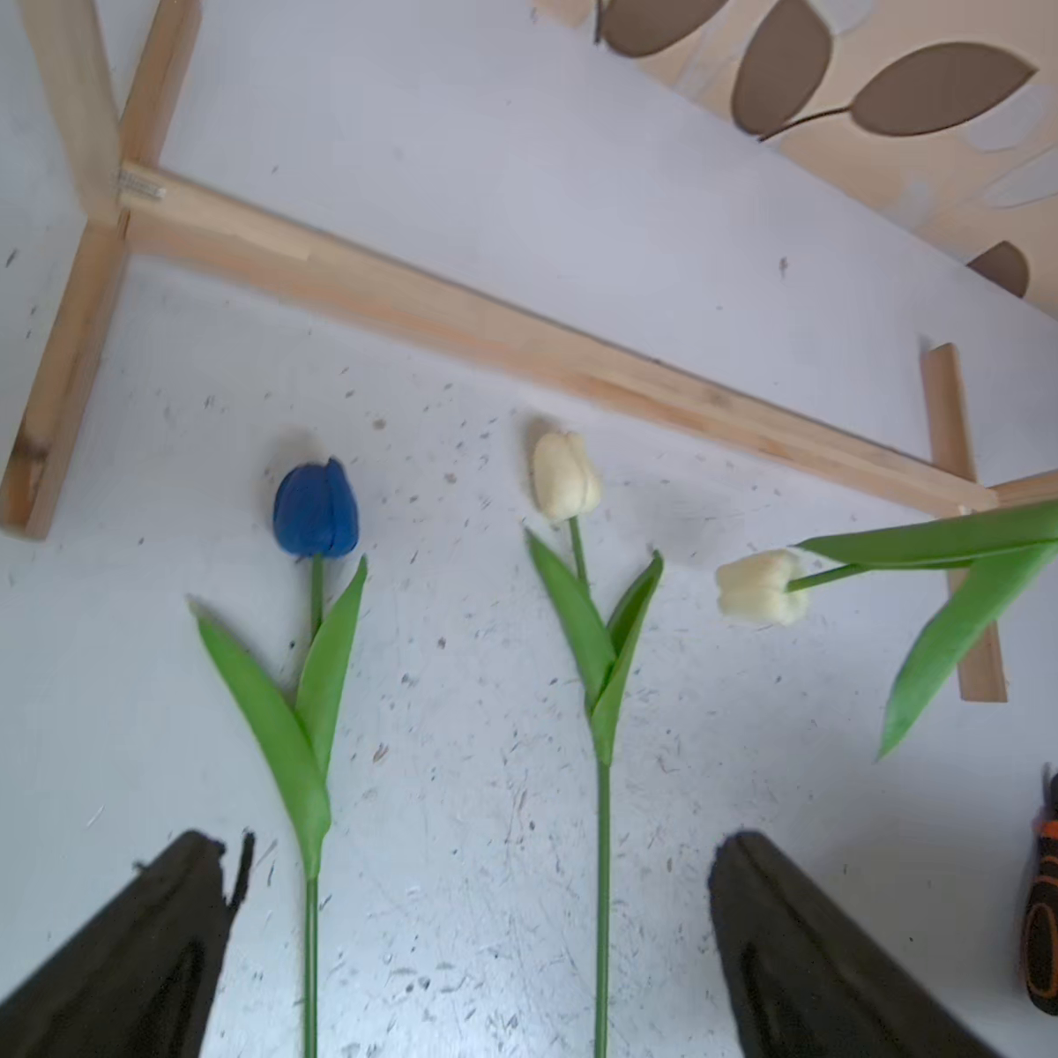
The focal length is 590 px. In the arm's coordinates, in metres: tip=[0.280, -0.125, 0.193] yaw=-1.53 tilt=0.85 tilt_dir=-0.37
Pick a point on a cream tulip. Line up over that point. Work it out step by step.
Cream tulip: at (567, 479)
Spot straight below the gripper: (306, 771)
Gap right in the picture ≈ 0.117 m
Gap up in the picture ≈ 0.129 m
Picture right, in the arm's axes = (cos(yaw), sin(yaw)) = (cos(-1.53), sin(-1.53)) = (0.041, -0.999)
Picture up, in the arm's axes = (-sin(yaw), cos(yaw)) = (0.999, 0.041)
Move = gap right × picture right + gap up × picture up = 0.117 × (0.041, -0.999) + 0.129 × (0.999, 0.041) = (0.134, -0.112) m
Target = tip + move = (0.280, -0.125) + (0.134, -0.112) = (0.414, -0.237) m
Distance to move = √(0.134² + (-0.112)²) = 0.175 m
Already lined up (within 0.02 m)? 0.175 ≥ 0.02, so no
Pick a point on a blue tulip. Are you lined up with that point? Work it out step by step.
Blue tulip: at (314, 519)
Spot straight below the gripper: (306, 771)
Gap right in the picture ≈ -0.007 m
Gap up in the picture ≈ 0.095 m
Picture right, in the arm's axes = (cos(yaw), sin(yaw)) = (cos(-1.53), sin(-1.53)) = (0.041, -0.999)
Picture up, in the arm's axes = (-sin(yaw), cos(yaw)) = (0.999, 0.041)
Move = gap right × picture right + gap up × picture up = -0.007 × (0.041, -0.999) + 0.095 × (0.999, 0.041) = (0.095, 0.011) m
Target = tip + move = (0.280, -0.125) + (0.095, 0.011) = (0.375, -0.114) m
Distance to move = √(0.095² + 0.011²) = 0.096 m
Lined up (within 0.02 m)? 0.096 ≥ 0.02, so no
